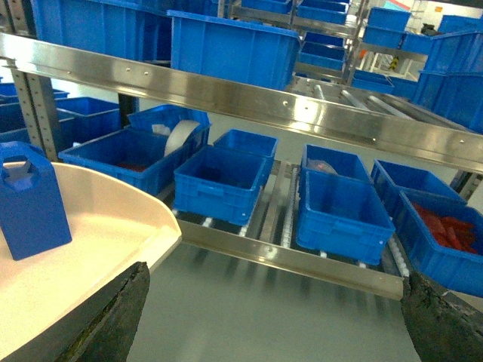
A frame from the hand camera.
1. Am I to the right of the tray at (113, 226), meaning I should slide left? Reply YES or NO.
YES
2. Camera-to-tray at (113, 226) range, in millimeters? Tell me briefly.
Close to 303 millimeters.
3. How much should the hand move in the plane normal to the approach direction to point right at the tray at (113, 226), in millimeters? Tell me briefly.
The gripper should go 147 millimeters left and 117 millimeters down.
